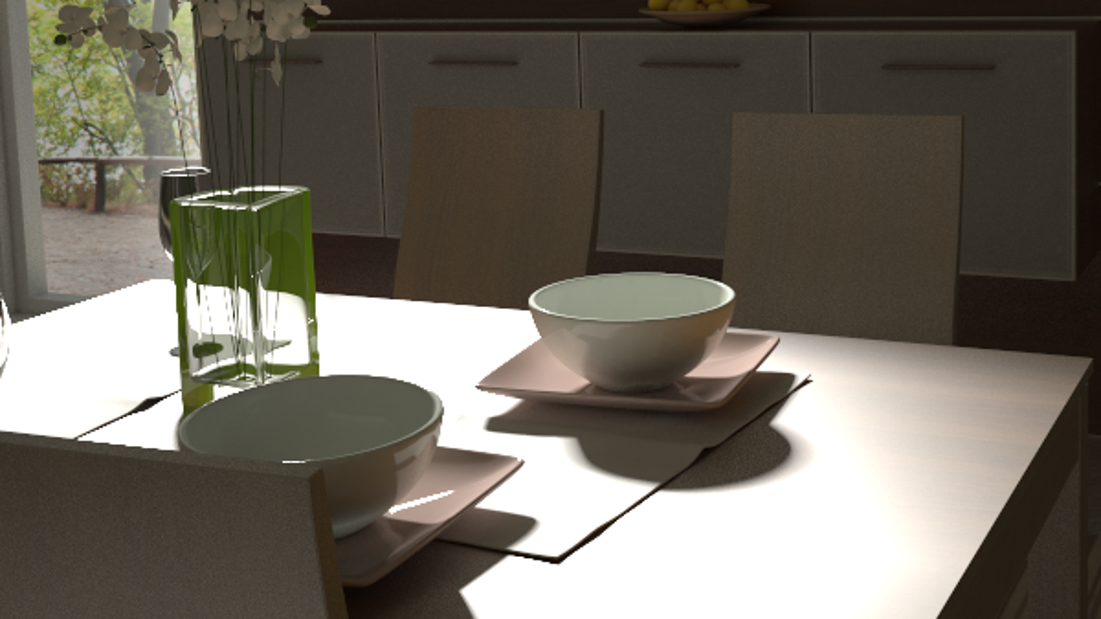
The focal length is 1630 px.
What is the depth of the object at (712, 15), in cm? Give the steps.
Opposite edges: (641, 14), (769, 6)
Physical size ≈ 32.9 cm
Size in pixels = √((769 − 641)² + (14 − 6)²) = 128 px
Depth = focal length × physical size ÷ size in pixels = 1630 × 32.9 ÷ 128 = 419.0 cm
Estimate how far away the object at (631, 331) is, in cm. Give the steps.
Opposite edges: (528, 305), (734, 305)
Physical size ≈ 23.3 cm
Size in pixels = 734 − 528 = 206 px
Depth = focal length × physical size ÷ size in pixels = 1630 × 23.3 ÷ 206 = 184.4 cm
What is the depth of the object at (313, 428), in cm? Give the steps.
Opposite edges: (179, 445), (437, 445)
Physical size ≈ 22.9 cm
Size in pixels = 437 − 179 = 258 px
Depth = focal length × physical size ÷ size in pixels = 1630 × 22.9 ÷ 258 = 144.7 cm
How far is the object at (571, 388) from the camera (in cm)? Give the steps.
Opposite edges: (480, 380), (760, 365)
Physical size ≈ 31.8 cm
Size in pixels = √((760 − 480)² + (380 − 365)²) = 280 px
Depth = focal length × physical size ÷ size in pixels = 1630 × 31.8 ÷ 280 = 185.1 cm
